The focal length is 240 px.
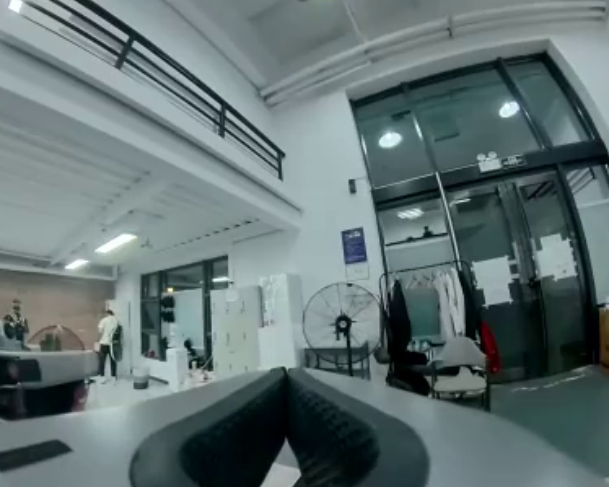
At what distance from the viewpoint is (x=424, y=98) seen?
3.672 meters

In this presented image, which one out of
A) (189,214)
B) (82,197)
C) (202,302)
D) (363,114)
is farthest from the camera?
(202,302)

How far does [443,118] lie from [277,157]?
2.818m

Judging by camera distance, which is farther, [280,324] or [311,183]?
[311,183]

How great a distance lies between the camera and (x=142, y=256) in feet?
18.049

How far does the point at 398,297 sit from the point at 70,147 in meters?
3.873

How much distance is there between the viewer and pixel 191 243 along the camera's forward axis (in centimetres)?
481.9

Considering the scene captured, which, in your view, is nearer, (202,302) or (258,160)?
(258,160)

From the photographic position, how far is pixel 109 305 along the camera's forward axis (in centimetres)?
569.5

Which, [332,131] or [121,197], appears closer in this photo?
[121,197]

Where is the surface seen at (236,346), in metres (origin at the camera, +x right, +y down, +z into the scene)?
(-0.990, 1.528, 3.392)

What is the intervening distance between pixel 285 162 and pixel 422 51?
308.3 centimetres

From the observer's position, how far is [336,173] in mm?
3684

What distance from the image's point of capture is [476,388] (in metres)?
1.710

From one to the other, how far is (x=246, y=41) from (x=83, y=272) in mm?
6756

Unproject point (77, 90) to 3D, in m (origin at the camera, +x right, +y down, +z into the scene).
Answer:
(-1.553, -1.079, 1.139)

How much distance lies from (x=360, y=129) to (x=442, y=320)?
3.269 metres

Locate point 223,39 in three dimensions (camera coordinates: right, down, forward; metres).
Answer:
(-1.201, -3.177, 3.056)

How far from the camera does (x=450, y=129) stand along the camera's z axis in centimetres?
341.4

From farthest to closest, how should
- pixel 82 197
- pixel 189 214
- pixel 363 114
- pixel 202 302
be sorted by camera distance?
pixel 202 302, pixel 363 114, pixel 189 214, pixel 82 197

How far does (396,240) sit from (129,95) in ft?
11.327

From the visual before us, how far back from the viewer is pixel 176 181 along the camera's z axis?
2.083 metres

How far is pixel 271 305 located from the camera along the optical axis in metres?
3.321
